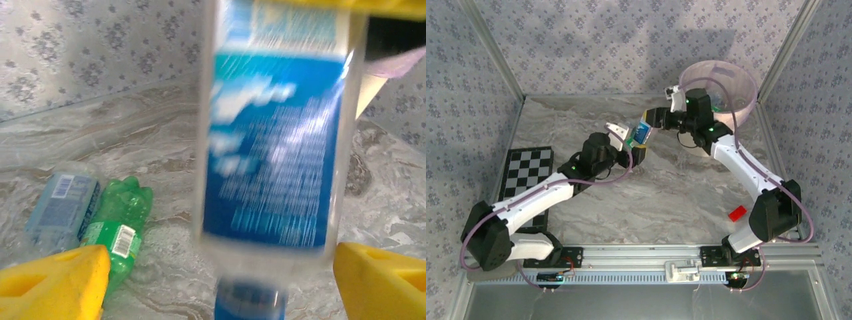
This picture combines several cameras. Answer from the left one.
Along the gripper's pointing direction, how far is the fingertip plane from the green bottle near [120, 230]?
14.5 cm.
Figure out the distance from the fingertips to the pale-label bottle near [60, 207].
25.6 cm.
